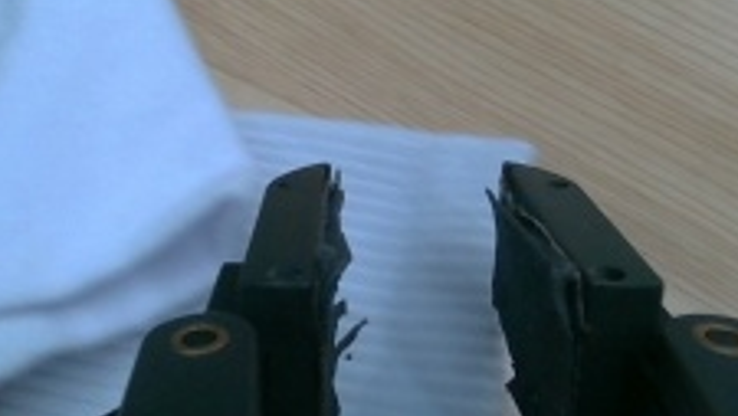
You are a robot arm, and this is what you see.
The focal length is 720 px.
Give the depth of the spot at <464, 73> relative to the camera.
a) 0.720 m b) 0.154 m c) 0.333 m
b
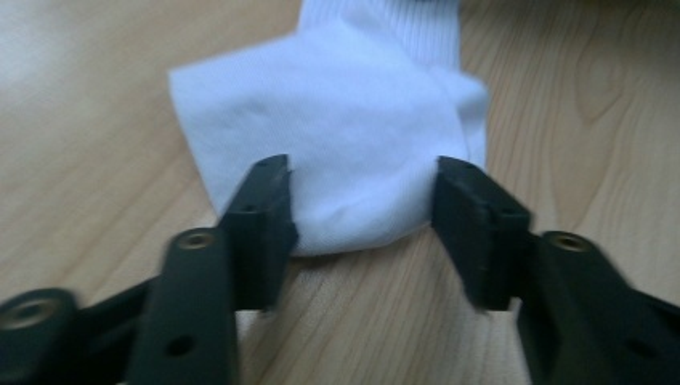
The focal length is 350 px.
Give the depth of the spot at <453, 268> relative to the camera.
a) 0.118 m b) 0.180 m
a
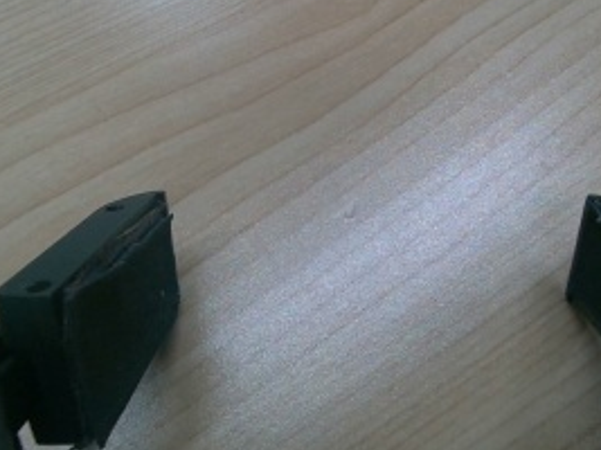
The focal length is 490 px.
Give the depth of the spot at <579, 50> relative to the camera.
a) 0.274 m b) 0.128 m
b
